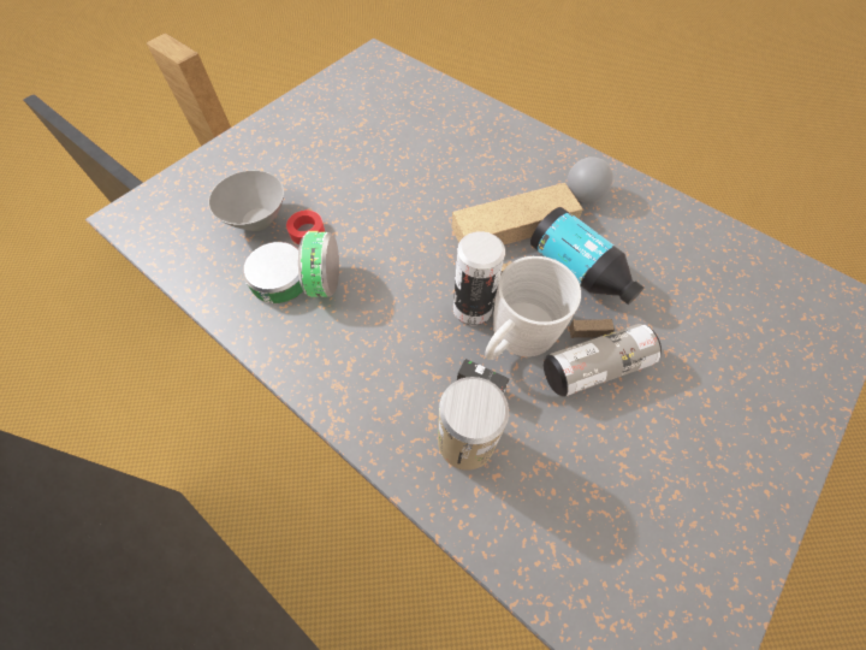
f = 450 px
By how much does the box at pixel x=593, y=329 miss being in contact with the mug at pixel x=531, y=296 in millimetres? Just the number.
15
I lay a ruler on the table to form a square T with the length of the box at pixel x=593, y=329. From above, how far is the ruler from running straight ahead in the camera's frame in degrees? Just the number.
2
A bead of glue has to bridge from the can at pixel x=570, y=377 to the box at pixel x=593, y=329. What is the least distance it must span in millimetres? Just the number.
7
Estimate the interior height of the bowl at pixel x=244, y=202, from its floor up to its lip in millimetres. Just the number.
48
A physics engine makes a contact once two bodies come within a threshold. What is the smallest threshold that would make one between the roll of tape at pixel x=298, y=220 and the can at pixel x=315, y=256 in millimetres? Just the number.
34
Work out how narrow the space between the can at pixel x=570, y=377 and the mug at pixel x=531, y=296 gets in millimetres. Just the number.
11
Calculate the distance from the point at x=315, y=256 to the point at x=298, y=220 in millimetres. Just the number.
150
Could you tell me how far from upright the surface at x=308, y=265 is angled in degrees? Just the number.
52
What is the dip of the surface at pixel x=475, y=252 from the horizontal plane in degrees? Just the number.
0
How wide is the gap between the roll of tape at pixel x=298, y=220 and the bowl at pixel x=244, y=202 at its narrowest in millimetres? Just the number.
17
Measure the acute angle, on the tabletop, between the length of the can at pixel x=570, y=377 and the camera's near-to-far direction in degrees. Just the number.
70
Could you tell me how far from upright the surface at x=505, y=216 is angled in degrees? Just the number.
90
